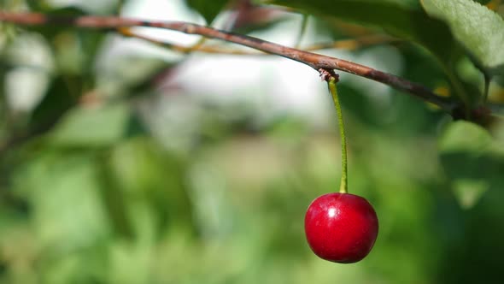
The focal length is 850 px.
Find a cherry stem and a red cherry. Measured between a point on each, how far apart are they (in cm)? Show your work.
Cherry stem: at (342, 135), depth ≈ 22.2 cm
Red cherry: at (341, 227), depth ≈ 22.3 cm
Gap in the image plane ≈ 2.4 cm
Depth gap = 22.3 - 22.2 = 0.1 cm
Total distance = √(gap in the image plane² + depth gap²) = √(2.4² + 0.1²) = 2.4 cm
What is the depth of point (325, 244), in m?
0.223
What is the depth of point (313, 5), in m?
0.207
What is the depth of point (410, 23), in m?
0.214
